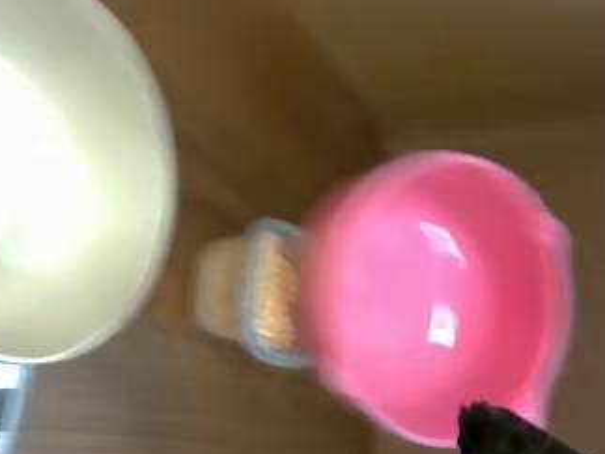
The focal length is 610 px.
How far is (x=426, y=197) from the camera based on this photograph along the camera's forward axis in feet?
0.527

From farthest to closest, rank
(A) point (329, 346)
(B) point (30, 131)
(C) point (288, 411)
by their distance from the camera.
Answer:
(C) point (288, 411) > (B) point (30, 131) > (A) point (329, 346)

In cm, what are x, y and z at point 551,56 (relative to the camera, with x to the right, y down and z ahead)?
(31.0, -21.4, 78.9)

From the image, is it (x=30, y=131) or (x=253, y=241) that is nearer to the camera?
(x=30, y=131)

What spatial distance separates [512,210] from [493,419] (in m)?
0.084

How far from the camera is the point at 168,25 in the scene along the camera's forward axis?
49.5 cm

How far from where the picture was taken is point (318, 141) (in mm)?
769

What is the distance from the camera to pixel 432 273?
167 mm

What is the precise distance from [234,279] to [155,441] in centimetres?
14.0

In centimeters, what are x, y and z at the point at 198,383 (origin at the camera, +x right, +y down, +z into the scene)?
(-9.0, 13.5, 51.7)

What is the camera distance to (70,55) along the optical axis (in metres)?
0.293

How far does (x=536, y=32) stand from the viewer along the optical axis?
735 mm

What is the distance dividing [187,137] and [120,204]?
0.198 m

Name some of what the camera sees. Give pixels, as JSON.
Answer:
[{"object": "blurred clear container", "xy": [269, 296]}]

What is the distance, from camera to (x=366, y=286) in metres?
0.152

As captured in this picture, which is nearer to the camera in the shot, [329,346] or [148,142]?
[329,346]

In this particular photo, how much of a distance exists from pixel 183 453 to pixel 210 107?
0.989 ft

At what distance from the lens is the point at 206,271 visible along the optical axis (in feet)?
1.684
